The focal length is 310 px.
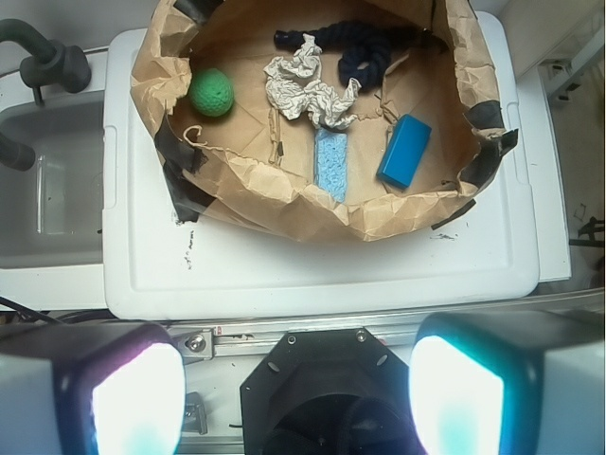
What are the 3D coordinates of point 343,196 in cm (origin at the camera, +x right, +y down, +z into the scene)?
(4.9, -3.1, 27.7)

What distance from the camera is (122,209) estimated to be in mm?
292

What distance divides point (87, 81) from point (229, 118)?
6.53 inches

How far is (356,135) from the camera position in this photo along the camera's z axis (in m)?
0.301

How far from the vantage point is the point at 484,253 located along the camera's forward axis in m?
0.290

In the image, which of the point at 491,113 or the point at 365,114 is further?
the point at 365,114

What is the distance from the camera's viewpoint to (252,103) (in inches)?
11.84

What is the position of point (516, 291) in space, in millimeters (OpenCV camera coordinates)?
(219, 57, 286)

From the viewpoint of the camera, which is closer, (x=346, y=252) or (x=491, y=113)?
(x=491, y=113)

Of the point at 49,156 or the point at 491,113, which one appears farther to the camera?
the point at 49,156

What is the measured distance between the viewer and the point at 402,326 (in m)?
0.286

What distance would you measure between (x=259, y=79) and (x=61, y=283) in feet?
0.925

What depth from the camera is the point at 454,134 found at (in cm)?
28.8

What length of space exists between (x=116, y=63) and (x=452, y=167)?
34.9cm

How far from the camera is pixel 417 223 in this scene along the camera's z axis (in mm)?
202

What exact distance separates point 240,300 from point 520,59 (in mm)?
358

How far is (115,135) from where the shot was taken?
299mm

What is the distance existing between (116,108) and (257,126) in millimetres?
142

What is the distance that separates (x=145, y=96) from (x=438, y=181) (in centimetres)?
25.6

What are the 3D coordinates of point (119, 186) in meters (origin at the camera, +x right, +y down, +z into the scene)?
(-0.161, -0.044, 0.294)

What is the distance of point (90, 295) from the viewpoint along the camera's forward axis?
11.62 inches
